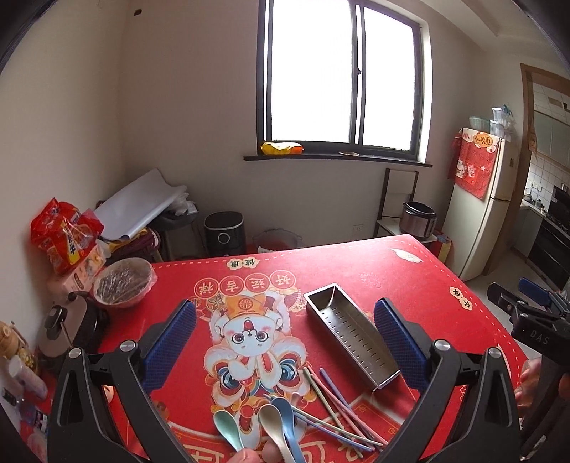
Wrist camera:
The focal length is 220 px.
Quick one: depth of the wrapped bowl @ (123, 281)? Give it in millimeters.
about 473 mm
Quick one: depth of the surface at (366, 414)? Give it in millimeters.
about 279 mm
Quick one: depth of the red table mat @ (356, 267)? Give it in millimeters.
about 662 mm
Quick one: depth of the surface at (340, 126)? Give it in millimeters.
about 1380 mm
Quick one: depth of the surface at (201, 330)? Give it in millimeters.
about 449 mm
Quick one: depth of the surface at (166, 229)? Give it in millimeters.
about 989 mm
